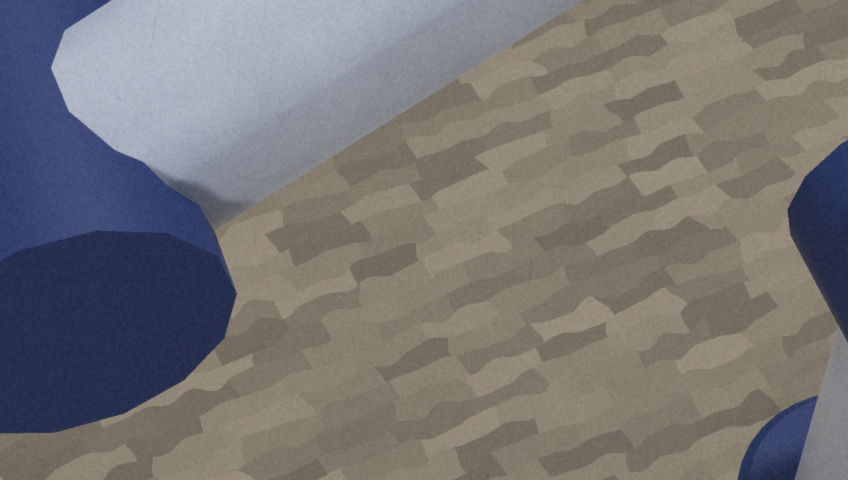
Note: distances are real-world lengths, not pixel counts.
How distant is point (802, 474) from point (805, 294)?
0.134 m

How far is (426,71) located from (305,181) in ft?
1.644

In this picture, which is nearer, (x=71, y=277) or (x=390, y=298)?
(x=71, y=277)

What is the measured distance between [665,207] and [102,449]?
26.6cm

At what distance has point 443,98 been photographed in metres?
1.057

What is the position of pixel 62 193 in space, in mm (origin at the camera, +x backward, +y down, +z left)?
(-511, -10, 79)

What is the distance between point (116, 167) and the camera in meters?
0.521

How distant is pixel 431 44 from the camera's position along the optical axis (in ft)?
1.725

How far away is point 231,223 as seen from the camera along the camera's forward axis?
1015 millimetres

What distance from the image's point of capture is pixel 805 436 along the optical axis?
91.5 centimetres

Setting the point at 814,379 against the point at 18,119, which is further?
the point at 814,379

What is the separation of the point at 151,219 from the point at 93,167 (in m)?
0.018

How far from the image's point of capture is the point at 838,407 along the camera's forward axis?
0.823 m

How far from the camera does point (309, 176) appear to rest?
3.380ft

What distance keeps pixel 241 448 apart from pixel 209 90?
444 mm

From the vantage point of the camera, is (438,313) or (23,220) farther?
(438,313)

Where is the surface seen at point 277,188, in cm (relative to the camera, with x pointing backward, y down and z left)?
(-54.7, -1.2, 3.4)

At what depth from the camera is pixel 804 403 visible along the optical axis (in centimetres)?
92.5

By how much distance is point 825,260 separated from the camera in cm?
77.5

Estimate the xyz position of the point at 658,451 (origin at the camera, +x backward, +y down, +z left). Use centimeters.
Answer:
(-95.1, 8.6, -9.5)

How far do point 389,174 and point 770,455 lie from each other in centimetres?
22.3
